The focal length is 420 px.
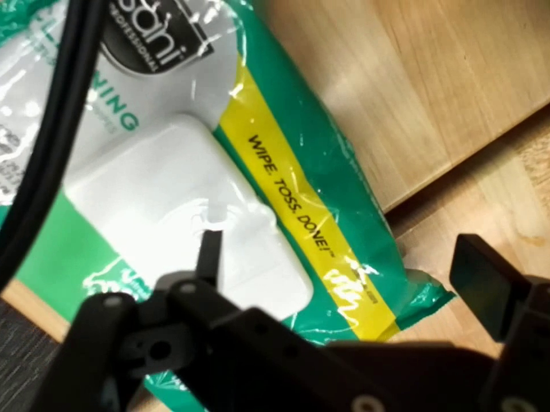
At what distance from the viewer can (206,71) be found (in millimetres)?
147

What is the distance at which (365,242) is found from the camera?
7.32 inches

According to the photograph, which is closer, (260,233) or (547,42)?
(260,233)

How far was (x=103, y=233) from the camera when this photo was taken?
172 millimetres

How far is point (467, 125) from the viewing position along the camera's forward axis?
22.8cm

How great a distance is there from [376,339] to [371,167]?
0.093 meters

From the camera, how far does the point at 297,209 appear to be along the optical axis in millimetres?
175

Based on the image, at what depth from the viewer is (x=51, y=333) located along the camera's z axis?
0.230 meters

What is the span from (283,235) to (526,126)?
16.0 centimetres

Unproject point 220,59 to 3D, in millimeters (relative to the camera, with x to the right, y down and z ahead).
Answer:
(-19, -51, 146)

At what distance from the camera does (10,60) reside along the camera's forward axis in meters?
0.139

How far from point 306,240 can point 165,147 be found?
0.071m

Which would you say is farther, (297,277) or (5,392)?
(5,392)

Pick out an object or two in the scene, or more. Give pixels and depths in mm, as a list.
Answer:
- green-and-white wipes packet (266, 165): 165 mm

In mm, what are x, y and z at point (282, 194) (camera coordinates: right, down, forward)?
(3, -5, 171)

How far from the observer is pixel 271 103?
0.156 metres

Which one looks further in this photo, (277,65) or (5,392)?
(5,392)

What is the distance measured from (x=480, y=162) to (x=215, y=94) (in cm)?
16.6
